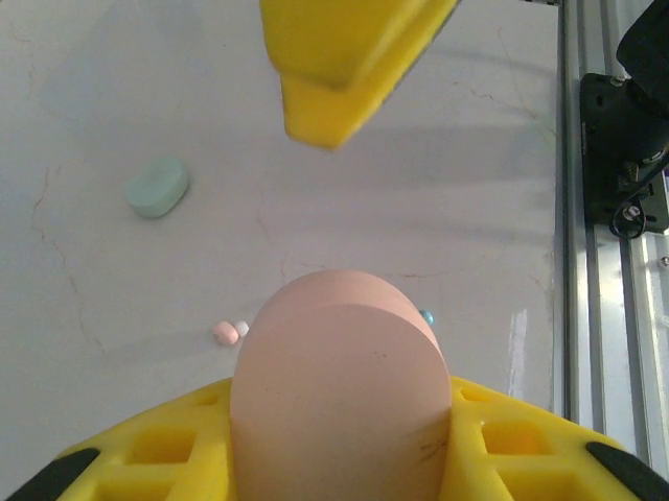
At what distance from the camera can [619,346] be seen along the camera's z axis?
0.32 metres

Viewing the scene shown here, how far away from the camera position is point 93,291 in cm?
34.2

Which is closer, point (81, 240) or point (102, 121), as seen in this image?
point (81, 240)

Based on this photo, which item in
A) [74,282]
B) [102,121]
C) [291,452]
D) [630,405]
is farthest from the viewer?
[102,121]

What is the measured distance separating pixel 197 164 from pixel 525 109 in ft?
1.16

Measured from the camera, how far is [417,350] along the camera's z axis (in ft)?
0.23

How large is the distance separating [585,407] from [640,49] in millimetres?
279

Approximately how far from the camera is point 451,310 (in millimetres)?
336

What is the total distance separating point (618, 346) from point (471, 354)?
11.8 centimetres

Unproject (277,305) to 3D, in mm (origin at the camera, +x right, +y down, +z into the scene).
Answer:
(-11, 11, 78)

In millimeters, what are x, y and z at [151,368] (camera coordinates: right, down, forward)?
(-141, 92, 312)

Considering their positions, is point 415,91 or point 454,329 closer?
point 454,329

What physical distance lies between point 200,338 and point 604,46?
0.56 meters

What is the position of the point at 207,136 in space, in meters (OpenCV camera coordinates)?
(-0.133, -0.116, 0.424)

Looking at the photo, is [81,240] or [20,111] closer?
[81,240]

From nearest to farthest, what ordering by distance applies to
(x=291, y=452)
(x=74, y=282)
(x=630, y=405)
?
(x=291, y=452) → (x=630, y=405) → (x=74, y=282)

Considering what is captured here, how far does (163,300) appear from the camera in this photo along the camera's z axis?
1.110 feet

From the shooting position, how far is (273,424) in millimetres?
68

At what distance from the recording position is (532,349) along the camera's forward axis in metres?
0.32

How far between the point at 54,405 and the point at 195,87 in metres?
0.34

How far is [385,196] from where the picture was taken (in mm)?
388

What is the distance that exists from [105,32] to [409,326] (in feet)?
1.96

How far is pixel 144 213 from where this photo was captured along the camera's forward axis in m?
0.36
